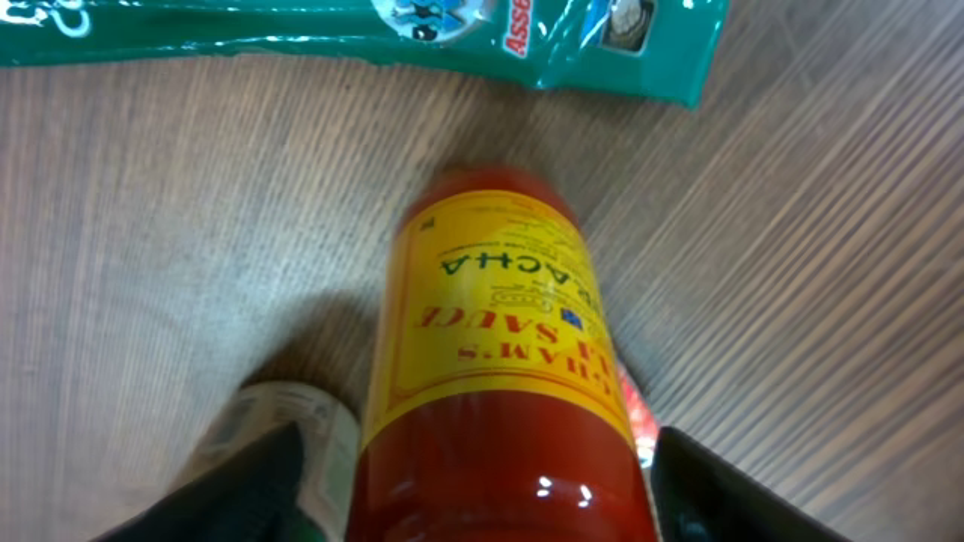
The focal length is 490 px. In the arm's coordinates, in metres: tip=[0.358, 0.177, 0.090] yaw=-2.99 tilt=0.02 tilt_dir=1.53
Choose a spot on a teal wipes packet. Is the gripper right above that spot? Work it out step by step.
Teal wipes packet: pixel (630, 47)
Going straight down, the gripper lands at: (479, 244)
Error right in the picture ≈ 0.043 m
Error up in the picture ≈ 0.070 m
Picture right, in the arm's axes = (cos(yaw), sin(yaw)) = (cos(-2.99), sin(-2.99)) = (-0.989, -0.151)
Picture up, in the arm's axes = (-sin(yaw), cos(yaw)) = (0.151, -0.989)
Move = error right * picture right + error up * picture up = 0.043 * (-0.989, -0.151) + 0.070 * (0.151, -0.989) = (-0.032, -0.076) m
Goal = tip + move = (0.358, 0.177) + (-0.032, -0.076) = (0.326, 0.101) m
Distance to move = sqrt((-0.032)^2 + (-0.076)^2) = 0.082 m
Lined up (within 0.02 m)? 0.082 >= 0.02, so no
